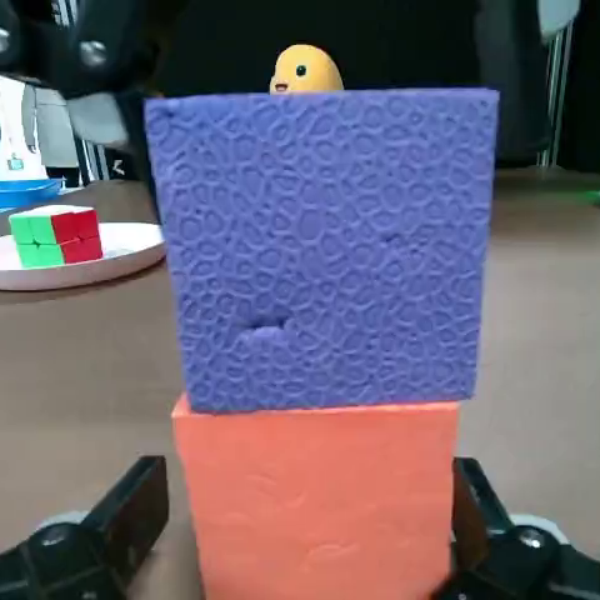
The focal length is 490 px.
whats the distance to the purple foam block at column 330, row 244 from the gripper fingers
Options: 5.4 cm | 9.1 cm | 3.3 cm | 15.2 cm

9.1 cm

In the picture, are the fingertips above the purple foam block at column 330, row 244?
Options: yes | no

no

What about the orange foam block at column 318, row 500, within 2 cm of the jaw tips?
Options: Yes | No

No

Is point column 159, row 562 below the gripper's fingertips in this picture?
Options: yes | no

yes

